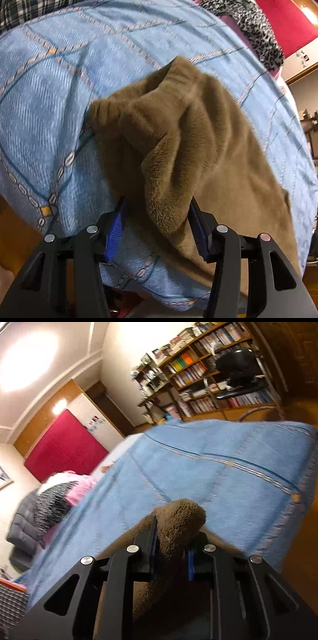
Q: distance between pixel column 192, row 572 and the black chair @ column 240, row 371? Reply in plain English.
The distance separating pixel column 192, row 572 and the black chair @ column 240, row 371 is roughly 148 cm.

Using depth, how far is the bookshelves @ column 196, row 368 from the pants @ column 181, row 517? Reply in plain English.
A straight line from the bookshelves @ column 196, row 368 to the pants @ column 181, row 517 would be 233 cm long.

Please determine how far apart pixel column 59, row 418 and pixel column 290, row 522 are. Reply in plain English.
A straight line from pixel column 59, row 418 to pixel column 290, row 522 would be 418 cm long.

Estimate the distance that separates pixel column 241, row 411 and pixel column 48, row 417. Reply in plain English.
The distance of pixel column 241, row 411 from pixel column 48, row 417 is about 443 cm.

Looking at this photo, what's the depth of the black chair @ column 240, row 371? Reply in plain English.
The range from the camera to the black chair @ column 240, row 371 is 91 cm.

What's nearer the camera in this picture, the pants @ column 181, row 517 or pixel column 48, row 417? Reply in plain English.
In the comparison between the pants @ column 181, row 517 and pixel column 48, row 417, the closer to the camera is the pants @ column 181, row 517.

